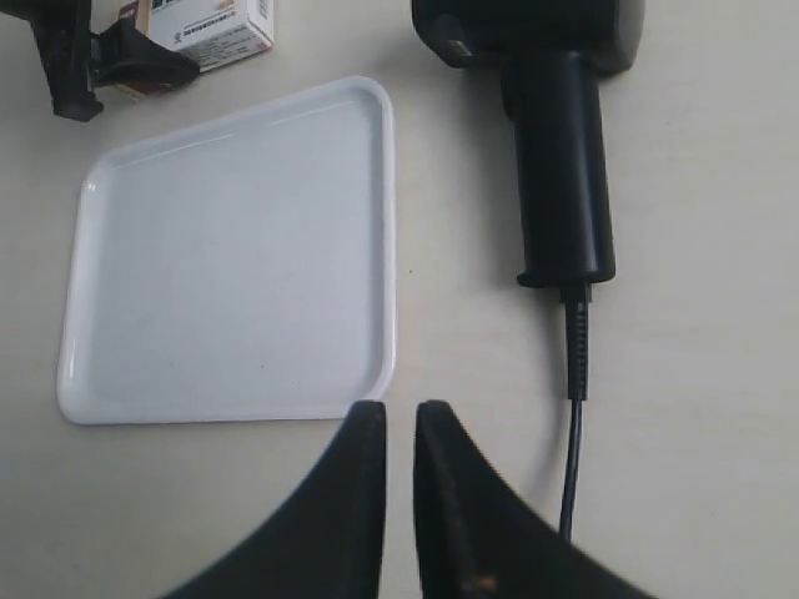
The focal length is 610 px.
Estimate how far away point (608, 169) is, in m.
0.29
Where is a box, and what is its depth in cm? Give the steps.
Location: (215, 31)
Edge pixels: (147, 36), (272, 36)
Apparent size = 272 − 147 = 125 px
True size ≈ 8.8 cm
Depth = focal length × true size ÷ apparent size = 610 × 8.8 ÷ 125 = 42.9 cm
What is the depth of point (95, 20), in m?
0.51
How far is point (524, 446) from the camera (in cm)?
27.8
